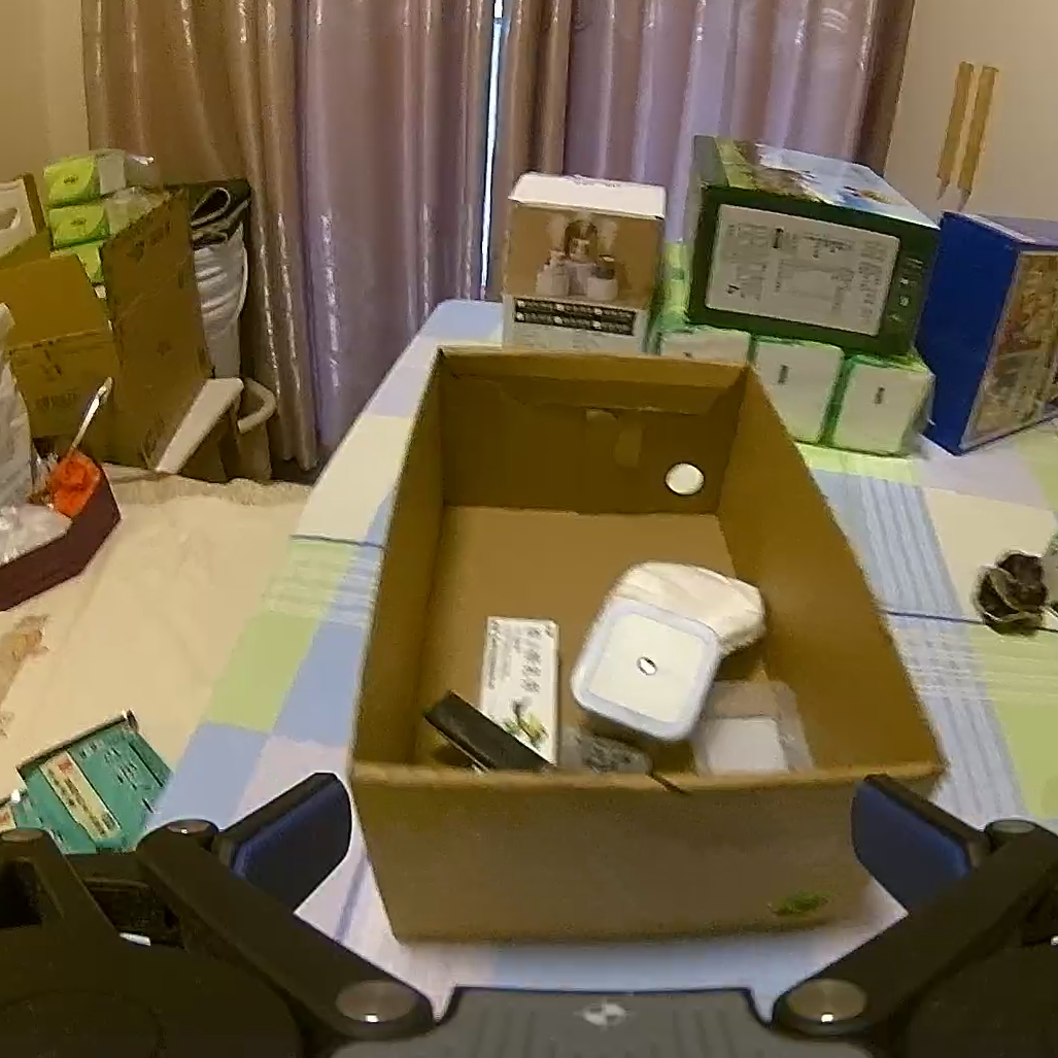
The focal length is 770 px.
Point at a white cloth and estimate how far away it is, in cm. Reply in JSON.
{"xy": [707, 601], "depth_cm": 44.5}
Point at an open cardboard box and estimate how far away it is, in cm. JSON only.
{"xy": [645, 858], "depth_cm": 27.3}
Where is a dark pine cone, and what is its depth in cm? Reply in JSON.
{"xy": [1013, 592], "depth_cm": 51.1}
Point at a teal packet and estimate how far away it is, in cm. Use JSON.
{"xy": [78, 791], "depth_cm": 59.5}
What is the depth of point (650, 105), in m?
1.358
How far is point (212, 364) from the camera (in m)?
1.465
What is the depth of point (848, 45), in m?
1.228
